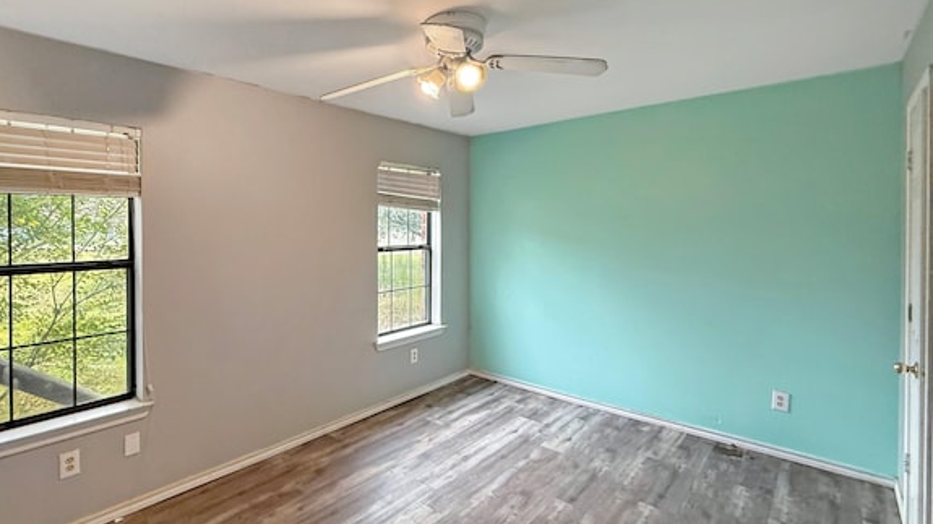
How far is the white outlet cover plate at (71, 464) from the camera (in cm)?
253.1
